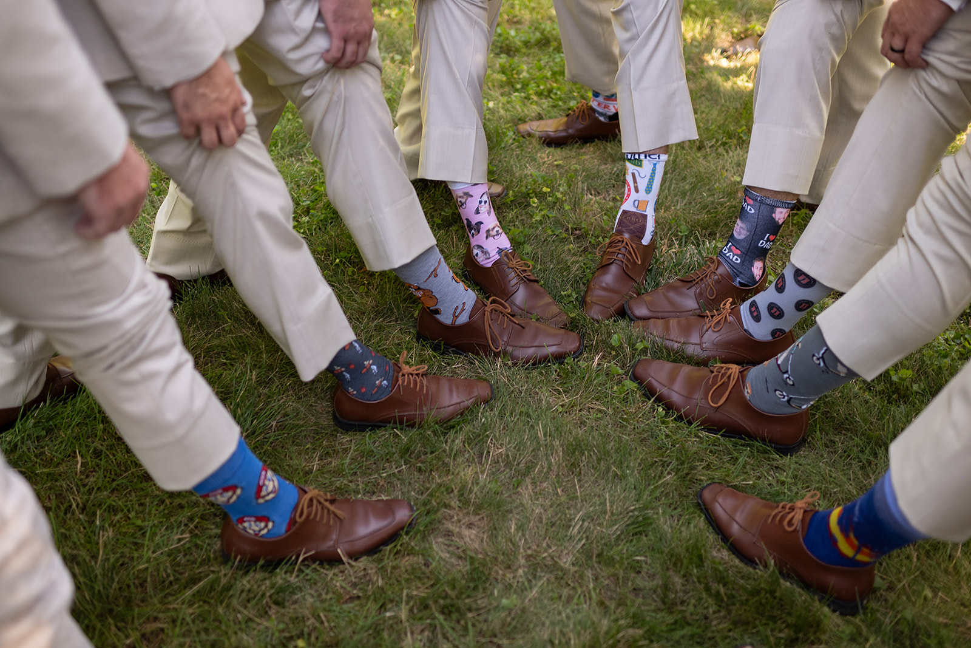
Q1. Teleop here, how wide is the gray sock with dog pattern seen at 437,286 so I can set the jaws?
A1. around 8 cm

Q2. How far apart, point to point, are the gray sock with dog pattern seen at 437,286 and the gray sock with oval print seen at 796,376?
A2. around 62 cm

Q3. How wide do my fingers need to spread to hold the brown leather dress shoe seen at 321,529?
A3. around 10 cm

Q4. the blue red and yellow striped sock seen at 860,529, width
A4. around 8 cm

